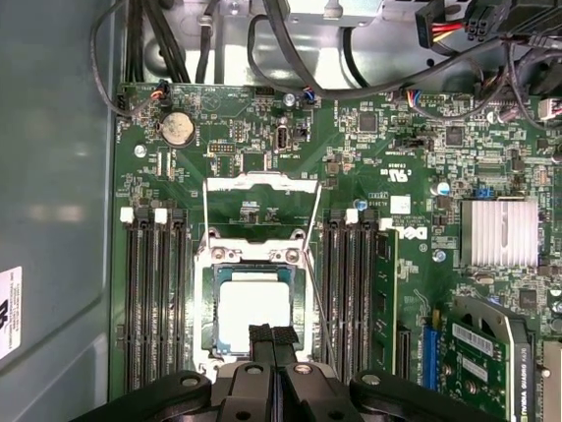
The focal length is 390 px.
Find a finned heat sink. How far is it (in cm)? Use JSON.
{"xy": [499, 232], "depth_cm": 24.2}
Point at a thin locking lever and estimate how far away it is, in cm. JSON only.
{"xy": [323, 308], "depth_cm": 24.8}
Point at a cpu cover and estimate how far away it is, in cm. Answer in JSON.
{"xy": [262, 183], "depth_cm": 24.3}
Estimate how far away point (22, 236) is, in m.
0.14
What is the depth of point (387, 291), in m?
0.23
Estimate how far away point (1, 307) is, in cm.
13.3
